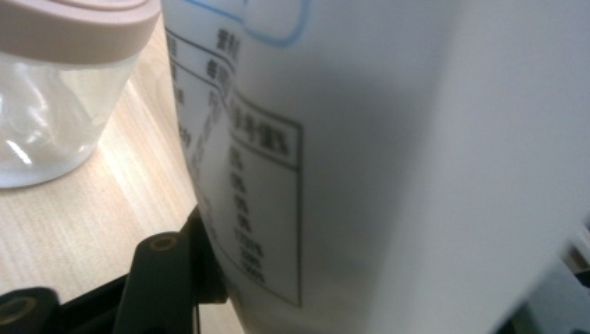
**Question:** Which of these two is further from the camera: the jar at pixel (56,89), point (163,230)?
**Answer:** point (163,230)

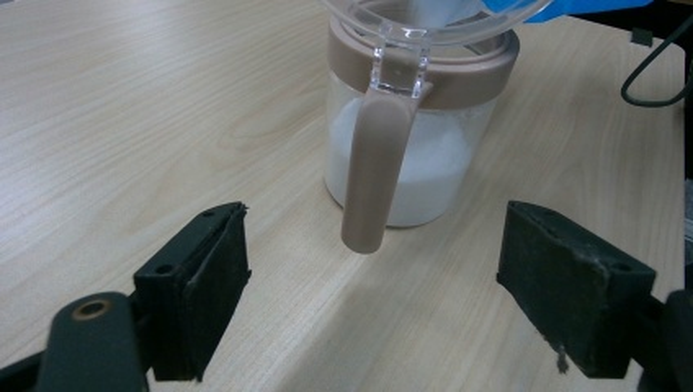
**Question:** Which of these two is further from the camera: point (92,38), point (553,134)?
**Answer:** point (92,38)

